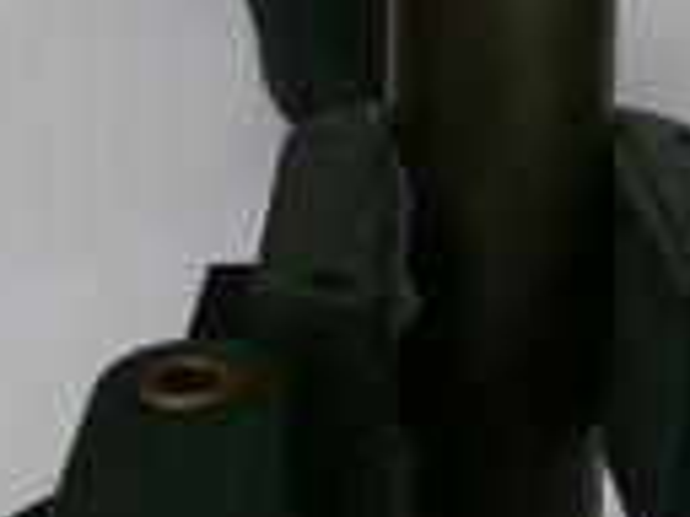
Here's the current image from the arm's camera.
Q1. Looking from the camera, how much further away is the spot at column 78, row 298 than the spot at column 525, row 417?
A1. 0.174 metres more distance.

